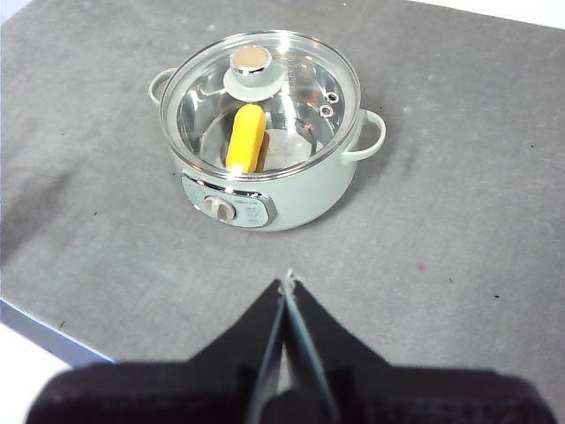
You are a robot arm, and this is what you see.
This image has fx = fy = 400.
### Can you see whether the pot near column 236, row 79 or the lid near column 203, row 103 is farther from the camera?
the lid

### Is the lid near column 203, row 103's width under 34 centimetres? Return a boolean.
true

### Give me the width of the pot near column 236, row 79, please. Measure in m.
0.239 metres

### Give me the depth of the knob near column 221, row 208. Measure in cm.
45.4 centimetres

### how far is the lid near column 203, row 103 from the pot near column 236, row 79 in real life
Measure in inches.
4.1 inches

